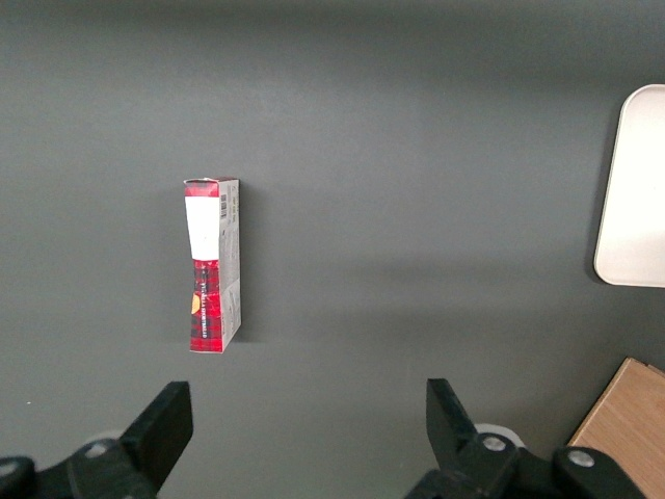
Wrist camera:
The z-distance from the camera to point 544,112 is 50 centimetres.
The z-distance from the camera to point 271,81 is 49 centimetres.
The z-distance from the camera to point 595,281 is 55 centimetres.
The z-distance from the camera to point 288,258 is 54 centimetres.
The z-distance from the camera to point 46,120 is 50 centimetres.
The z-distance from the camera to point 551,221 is 53 centimetres.
